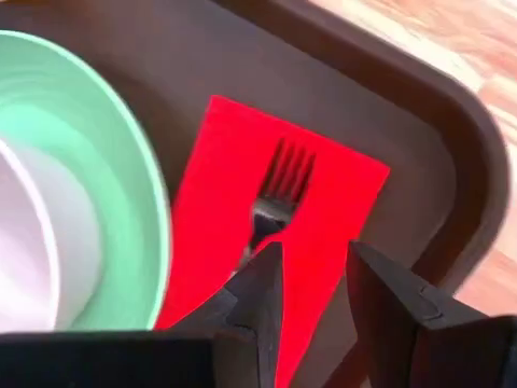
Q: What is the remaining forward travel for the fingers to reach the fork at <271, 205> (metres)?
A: around 0.102 m
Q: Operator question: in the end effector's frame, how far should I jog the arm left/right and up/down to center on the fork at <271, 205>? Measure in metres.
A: 0.016 m left and 0.026 m down
